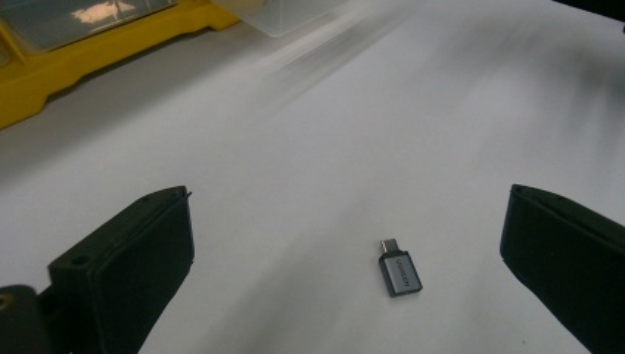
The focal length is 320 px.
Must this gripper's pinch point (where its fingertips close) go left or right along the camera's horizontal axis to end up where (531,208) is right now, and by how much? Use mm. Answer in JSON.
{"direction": "right", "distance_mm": 45}

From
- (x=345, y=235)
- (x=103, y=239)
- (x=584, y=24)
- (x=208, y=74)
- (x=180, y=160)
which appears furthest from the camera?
(x=584, y=24)

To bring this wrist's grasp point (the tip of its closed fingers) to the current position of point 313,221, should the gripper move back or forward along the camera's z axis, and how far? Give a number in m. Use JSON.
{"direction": "forward", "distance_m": 0.051}

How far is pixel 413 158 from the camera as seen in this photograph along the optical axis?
197 millimetres

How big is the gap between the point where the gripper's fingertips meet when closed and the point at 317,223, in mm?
54

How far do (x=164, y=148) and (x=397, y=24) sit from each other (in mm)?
238

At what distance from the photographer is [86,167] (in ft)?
0.569

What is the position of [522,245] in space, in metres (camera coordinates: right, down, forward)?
(0.055, 0.018, 0.083)

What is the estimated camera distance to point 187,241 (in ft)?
0.275

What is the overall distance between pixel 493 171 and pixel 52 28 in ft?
0.915

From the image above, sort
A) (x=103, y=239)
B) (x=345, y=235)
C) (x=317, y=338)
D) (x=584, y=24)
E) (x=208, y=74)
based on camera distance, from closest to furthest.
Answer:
(x=103, y=239) < (x=317, y=338) < (x=345, y=235) < (x=208, y=74) < (x=584, y=24)

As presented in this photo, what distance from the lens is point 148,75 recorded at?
225mm

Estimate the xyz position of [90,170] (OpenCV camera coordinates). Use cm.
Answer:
(-12.1, -0.4, 17.3)

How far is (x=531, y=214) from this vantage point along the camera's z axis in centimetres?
8.0

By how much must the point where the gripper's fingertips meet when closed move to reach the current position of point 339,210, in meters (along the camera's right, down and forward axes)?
(0.005, 0.010, 0.057)

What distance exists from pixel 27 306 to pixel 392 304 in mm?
128

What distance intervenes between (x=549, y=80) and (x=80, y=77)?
34.9 centimetres

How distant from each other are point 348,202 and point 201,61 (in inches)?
6.27

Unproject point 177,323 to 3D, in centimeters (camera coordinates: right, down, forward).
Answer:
(-5.5, 6.0, 13.0)

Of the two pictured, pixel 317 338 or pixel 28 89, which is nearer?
pixel 317 338

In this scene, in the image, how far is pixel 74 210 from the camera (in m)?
0.158

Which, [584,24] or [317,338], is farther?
[584,24]

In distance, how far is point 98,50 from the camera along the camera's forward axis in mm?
205

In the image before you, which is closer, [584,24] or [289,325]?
[289,325]

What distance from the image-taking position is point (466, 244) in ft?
0.537

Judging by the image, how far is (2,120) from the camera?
0.181 metres

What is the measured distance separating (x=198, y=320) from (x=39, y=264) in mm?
77
